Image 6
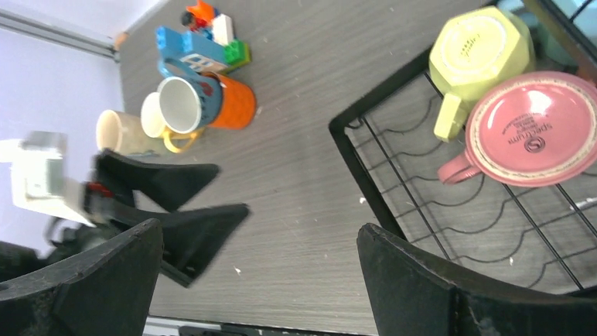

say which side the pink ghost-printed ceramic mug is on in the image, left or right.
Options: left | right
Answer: right
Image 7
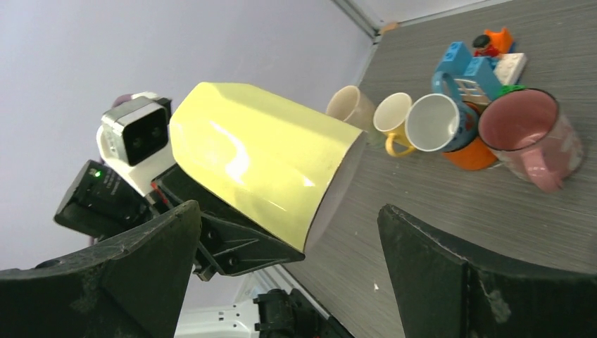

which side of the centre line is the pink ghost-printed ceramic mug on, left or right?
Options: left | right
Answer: right
